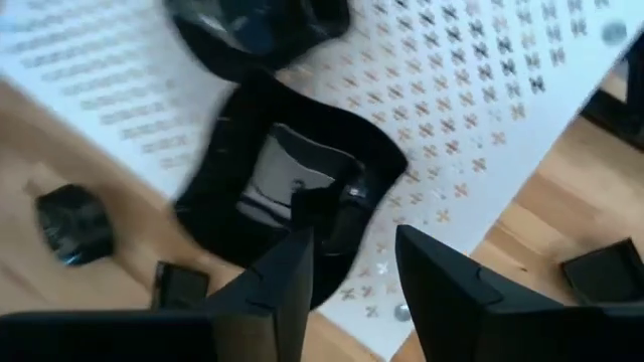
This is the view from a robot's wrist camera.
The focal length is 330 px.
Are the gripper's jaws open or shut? open
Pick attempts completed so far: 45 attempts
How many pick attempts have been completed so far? 45 attempts
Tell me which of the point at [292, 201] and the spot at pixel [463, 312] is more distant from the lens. the point at [292, 201]
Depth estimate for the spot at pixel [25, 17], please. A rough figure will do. 201 mm
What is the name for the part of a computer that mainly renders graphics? the GPU
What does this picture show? A blurry close-up from above of a black gripper over dark dishes or trays, which rest on a white patterned sheet on a wooden surface.
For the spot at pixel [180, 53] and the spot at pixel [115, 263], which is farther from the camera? the spot at pixel [115, 263]
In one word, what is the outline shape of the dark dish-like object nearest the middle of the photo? square
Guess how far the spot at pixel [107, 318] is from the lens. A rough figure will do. 34 mm
